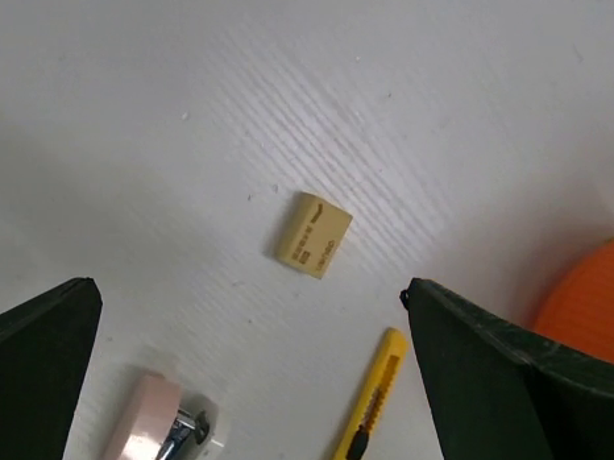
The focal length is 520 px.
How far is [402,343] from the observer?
0.867 ft

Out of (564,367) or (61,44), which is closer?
(564,367)

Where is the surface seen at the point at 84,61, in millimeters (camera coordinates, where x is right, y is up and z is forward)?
(-83, 63, 188)

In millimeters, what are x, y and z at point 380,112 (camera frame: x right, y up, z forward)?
(33, 54, 239)

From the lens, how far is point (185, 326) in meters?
0.222

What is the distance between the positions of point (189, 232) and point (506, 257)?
173 mm

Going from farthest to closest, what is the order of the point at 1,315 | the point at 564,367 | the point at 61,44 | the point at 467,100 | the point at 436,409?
the point at 467,100 > the point at 61,44 > the point at 436,409 > the point at 1,315 > the point at 564,367

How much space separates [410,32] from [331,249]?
105 millimetres

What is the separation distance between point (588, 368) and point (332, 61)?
0.570 ft

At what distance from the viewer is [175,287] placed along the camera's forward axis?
0.713 ft

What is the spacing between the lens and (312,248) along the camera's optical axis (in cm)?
22.6

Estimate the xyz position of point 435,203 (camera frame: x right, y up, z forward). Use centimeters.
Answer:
(6.3, 1.3, 26.1)

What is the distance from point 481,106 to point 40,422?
0.766ft

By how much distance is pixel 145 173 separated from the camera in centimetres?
20.4

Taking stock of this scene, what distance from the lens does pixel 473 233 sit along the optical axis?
273mm

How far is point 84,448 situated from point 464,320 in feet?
0.598

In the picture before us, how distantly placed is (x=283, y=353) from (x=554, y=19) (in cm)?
21.5

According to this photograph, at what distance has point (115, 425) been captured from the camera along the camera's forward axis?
0.218 m

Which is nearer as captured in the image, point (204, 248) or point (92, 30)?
point (92, 30)

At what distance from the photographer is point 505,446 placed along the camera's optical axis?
9.1 cm

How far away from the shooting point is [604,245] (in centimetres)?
29.9

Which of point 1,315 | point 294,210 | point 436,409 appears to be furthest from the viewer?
point 294,210

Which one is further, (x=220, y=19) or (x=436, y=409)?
(x=220, y=19)
